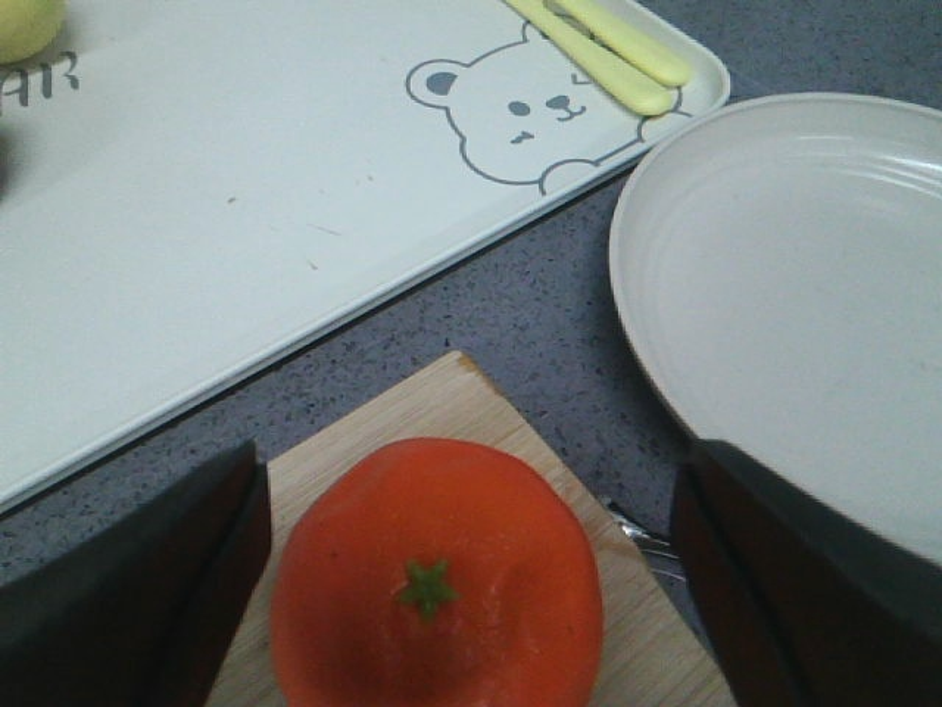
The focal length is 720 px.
Prompt: Check whether the end effector's approach axis comes within 0.05 metres of the wooden cutting board @ (x=655, y=663). Write 1 for yes and 0 for no.
Response: 0

Prompt: How far must I push the gripper forward so the fingertips line up with the wooden cutting board @ (x=655, y=663)?
Response: 0.039 metres more.

Prompt: 0.43 metres forward along the gripper axis — would that still leave it short of the plate @ (x=776, y=243)? Write 1 for yes and 0 for no.
Response: 0

Prompt: Looking at this frame, should the TCP go left to align with the plate @ (x=776, y=243)? Write 1 for yes and 0 for no.
Response: 0

